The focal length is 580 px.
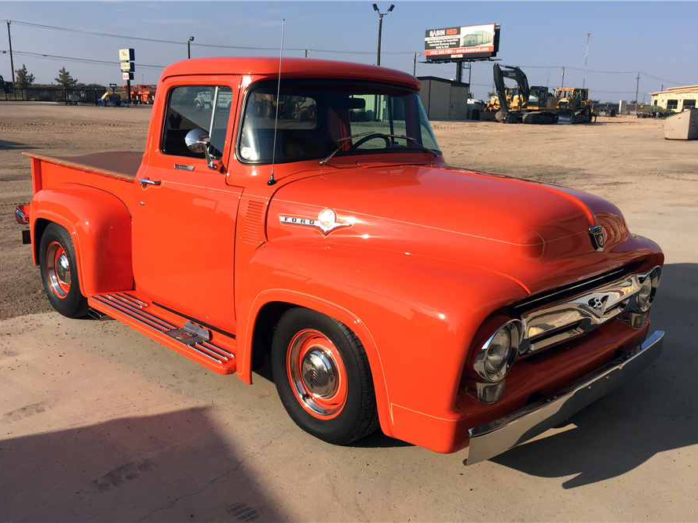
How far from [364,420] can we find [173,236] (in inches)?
73.4

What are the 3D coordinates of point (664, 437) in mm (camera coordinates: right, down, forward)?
(1748, 974, 3195)

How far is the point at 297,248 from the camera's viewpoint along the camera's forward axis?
2.97 metres

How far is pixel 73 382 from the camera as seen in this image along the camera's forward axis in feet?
12.5

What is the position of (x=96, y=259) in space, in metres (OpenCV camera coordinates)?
(-1.85, -0.01, 4.29)

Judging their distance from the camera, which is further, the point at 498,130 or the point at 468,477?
the point at 498,130

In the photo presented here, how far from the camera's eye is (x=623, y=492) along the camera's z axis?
2730 millimetres

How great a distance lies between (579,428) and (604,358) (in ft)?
1.59

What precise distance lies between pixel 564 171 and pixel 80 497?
50.8 feet

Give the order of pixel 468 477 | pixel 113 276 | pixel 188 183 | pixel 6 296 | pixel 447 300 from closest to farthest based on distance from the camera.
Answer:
pixel 447 300 < pixel 468 477 < pixel 188 183 < pixel 113 276 < pixel 6 296

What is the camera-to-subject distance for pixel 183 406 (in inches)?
139

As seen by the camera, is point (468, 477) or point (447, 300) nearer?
point (447, 300)

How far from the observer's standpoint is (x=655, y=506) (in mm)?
2641

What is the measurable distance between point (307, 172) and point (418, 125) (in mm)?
1086

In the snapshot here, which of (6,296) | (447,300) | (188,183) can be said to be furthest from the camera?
(6,296)

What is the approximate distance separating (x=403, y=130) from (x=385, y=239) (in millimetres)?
1370

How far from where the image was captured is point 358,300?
2535 mm

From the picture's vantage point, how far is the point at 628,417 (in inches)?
133

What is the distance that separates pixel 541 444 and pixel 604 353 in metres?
0.60

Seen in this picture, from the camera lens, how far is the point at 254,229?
10.8 ft

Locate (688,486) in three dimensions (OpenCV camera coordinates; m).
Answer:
(1.64, 1.09, 2.79)

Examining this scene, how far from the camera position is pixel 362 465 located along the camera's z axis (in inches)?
116

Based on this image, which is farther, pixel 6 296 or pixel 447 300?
pixel 6 296
